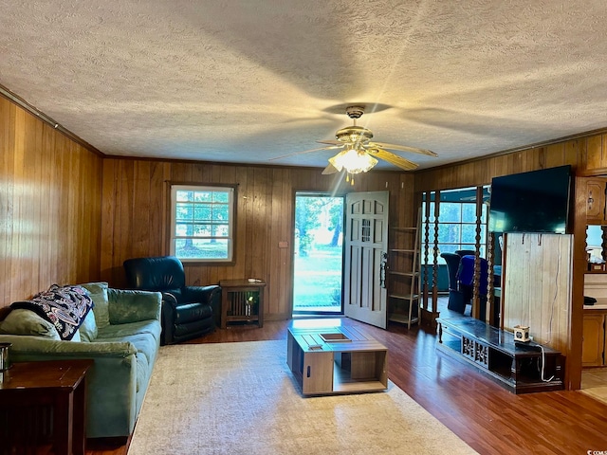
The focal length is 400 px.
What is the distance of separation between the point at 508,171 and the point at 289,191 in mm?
3102

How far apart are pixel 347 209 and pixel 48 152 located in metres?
4.23

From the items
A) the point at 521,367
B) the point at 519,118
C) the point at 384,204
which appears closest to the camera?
the point at 519,118

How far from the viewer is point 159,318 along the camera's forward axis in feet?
14.3

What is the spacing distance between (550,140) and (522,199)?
0.64 metres

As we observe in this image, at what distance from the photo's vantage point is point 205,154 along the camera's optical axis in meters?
5.33

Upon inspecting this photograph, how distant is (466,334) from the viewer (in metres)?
4.46

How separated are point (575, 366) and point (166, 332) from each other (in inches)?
170

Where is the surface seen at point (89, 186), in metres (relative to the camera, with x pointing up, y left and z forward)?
(0.51, 2.67, 5.01)

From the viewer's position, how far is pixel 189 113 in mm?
3293

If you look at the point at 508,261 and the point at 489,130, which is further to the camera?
the point at 508,261

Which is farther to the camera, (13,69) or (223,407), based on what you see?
(223,407)

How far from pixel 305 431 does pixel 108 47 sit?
8.96 ft

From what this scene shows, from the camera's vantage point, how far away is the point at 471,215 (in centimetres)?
920

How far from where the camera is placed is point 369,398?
137 inches

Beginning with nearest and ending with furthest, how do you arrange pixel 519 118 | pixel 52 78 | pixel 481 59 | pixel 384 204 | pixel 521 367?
pixel 481 59
pixel 52 78
pixel 519 118
pixel 521 367
pixel 384 204

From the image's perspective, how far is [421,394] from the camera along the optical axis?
3592 millimetres

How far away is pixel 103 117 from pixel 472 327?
174 inches

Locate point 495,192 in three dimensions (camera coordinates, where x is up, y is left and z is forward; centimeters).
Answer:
(40, -222, 464)

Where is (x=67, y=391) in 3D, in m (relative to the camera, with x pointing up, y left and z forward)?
(-0.88, 1.26, 2.14)

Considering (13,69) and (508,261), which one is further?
(508,261)

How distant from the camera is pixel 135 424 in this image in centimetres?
292

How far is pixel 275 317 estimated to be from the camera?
633 cm
